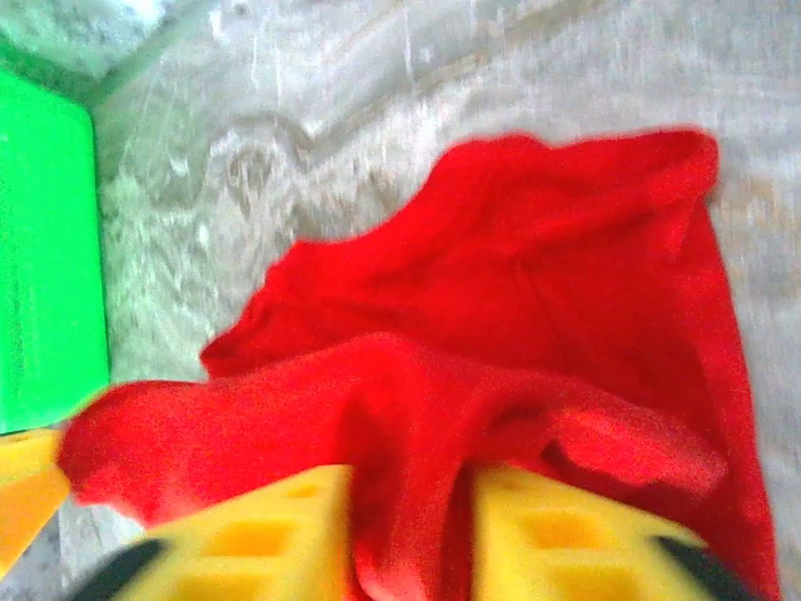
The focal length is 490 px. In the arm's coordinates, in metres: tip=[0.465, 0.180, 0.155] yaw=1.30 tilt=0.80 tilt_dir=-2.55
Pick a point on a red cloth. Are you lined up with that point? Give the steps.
Red cloth: at (535, 319)
Going straight down, the gripper lands at: (601, 399)
Error right in the image ≈ -0.028 m
Error up in the image ≈ 0.032 m
Image right, in the arm's axes = (cos(yaw), sin(yaw)) = (cos(1.30), sin(1.30)) = (0.267, 0.964)
Image up, in the arm's axes = (-sin(yaw), cos(yaw)) = (-0.964, 0.267)
Move = error right * image right + error up * image up = -0.028 * (0.267, 0.964) + 0.032 * (-0.964, 0.267) = (-0.038, -0.018) m
New position = tip + move = (0.465, 0.180) + (-0.038, -0.018) = (0.427, 0.162) m
Distance to move = sqrt((-0.038)^2 + (-0.018)^2) = 0.042 m
Lined up (within 0.02 m)? 0.042 >= 0.02, so no
